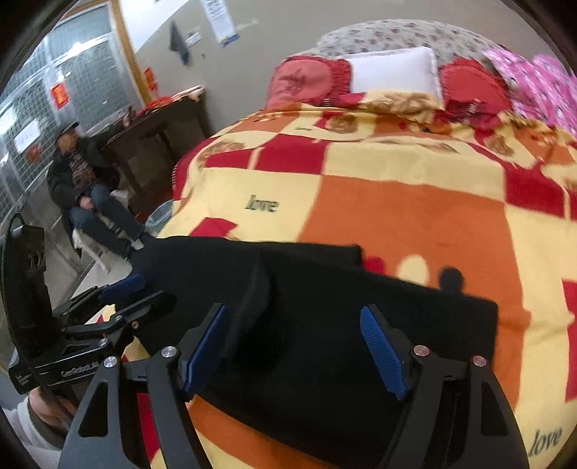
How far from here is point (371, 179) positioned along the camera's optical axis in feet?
0.810

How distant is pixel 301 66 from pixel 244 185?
0.719 metres

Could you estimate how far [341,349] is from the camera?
115 millimetres

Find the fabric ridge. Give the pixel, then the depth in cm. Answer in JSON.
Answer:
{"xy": [252, 299], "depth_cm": 13.4}

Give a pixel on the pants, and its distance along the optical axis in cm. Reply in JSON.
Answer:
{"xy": [324, 331], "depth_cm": 12.3}

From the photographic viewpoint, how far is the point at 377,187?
9.43 inches

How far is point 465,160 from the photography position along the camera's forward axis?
193mm

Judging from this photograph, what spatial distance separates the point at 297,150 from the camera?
0.301 metres

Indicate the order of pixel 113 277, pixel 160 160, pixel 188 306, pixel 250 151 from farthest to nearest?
pixel 160 160 → pixel 113 277 → pixel 250 151 → pixel 188 306

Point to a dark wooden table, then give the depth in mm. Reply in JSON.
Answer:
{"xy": [155, 137], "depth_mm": 1880}

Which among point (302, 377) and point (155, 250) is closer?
point (302, 377)

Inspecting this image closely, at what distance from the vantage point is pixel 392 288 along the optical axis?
125 millimetres

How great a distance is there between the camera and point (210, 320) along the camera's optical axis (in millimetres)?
92

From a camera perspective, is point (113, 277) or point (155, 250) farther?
point (113, 277)

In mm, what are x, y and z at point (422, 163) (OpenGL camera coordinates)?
(155, 101, -220)

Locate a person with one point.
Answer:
(87, 180)

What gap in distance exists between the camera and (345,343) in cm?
11.6

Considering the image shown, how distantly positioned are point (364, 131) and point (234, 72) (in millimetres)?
1215

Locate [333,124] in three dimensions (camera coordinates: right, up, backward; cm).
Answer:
(13.1, 39.2, -62.1)

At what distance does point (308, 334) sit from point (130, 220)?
60.08 inches

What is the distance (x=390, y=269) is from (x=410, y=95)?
63.4 cm
